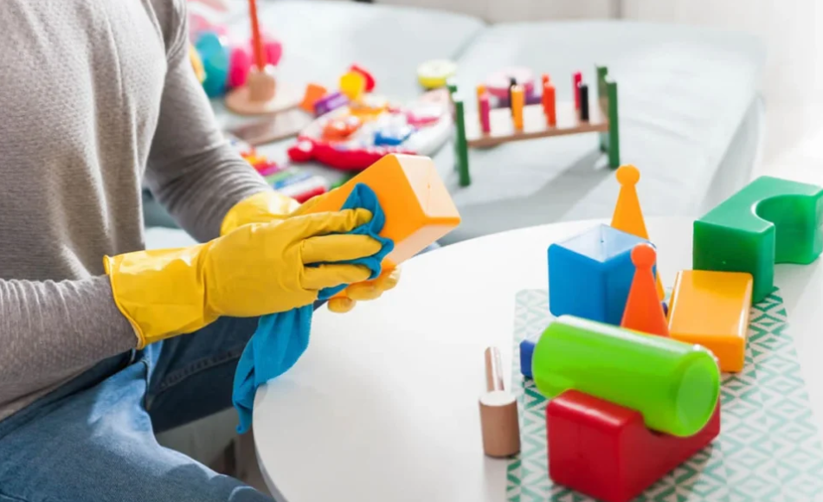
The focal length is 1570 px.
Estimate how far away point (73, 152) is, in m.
1.506
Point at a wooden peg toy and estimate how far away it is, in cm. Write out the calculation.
Position in the image: (536, 114)
Endpoints: (455, 123), (616, 107)
Size in pixels = sqrt((616 - 455)^2 + (123 - 107)^2) = 162 px
True size ≈ 22.9 cm
Depth = focal length * true size / size in pixels = 1570 * 22.9 / 162 = 221.9 cm
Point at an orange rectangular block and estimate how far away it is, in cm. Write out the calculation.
Position in the image: (404, 202)
Endpoints: (352, 178), (454, 227)
Size in pixels = sqrt((454 - 352)^2 + (227 - 178)^2) = 113 px
True size ≈ 9.7 cm
Depth = focal length * true size / size in pixels = 1570 * 9.7 / 113 = 134.8 cm
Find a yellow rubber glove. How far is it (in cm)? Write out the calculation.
Position in the image: (239, 272)
Endpoints: (117, 303), (379, 243)
Size in pixels = sqrt((379 - 117)^2 + (303 - 243)^2) = 269 px
True size ≈ 24.2 cm
Depth = focal length * true size / size in pixels = 1570 * 24.2 / 269 = 141.2 cm
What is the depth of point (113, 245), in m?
1.612
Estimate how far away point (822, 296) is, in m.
1.431
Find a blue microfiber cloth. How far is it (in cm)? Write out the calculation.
Position in the image: (298, 322)
Endpoints: (237, 429), (381, 208)
Size in pixels = sqrt((381 - 237)^2 + (429 - 208)^2) = 264 px
True size ≈ 23.7 cm
Depth = focal length * true size / size in pixels = 1570 * 23.7 / 264 = 140.9 cm
